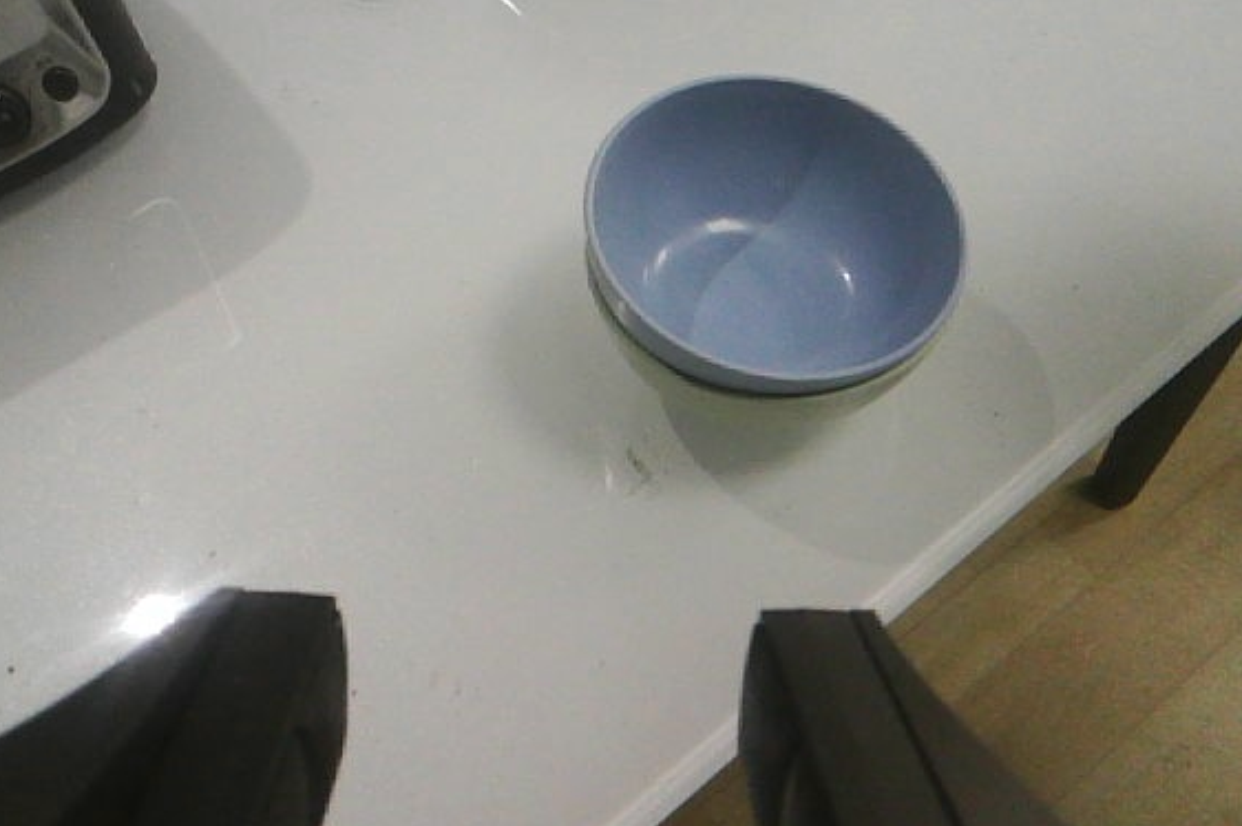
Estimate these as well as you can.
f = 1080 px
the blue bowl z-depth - 43.2 cm
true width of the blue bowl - 12.8 cm
